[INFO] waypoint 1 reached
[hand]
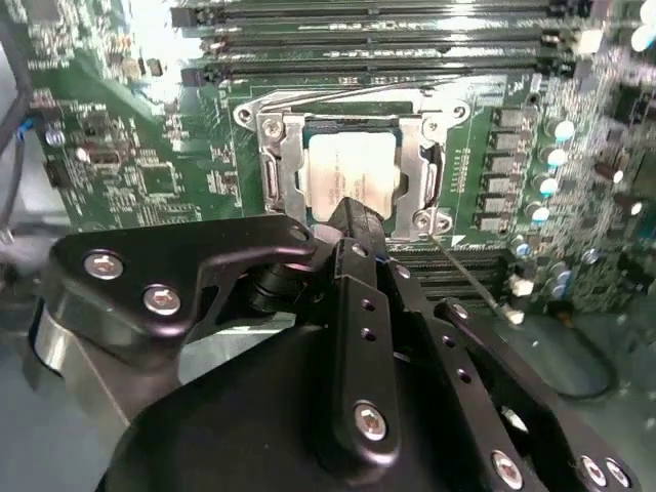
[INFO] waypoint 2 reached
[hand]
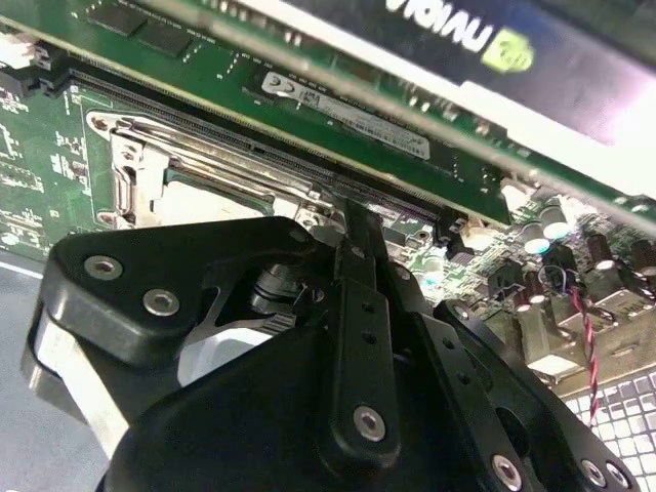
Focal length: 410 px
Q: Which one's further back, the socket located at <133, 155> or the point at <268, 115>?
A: socket located at <133, 155>
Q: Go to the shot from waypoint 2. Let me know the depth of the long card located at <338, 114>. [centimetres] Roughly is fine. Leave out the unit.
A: 11
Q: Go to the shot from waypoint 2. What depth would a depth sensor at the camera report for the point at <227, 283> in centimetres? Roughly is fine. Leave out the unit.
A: 10
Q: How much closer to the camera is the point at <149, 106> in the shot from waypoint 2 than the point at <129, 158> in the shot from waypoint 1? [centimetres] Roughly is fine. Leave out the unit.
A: 6
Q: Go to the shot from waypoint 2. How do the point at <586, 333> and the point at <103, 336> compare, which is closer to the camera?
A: point at <103, 336>
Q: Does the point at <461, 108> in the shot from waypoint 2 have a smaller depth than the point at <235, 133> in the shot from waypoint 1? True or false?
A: True
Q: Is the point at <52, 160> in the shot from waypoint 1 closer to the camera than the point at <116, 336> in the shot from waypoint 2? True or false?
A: False
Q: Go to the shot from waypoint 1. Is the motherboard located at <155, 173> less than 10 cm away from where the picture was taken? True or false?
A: False
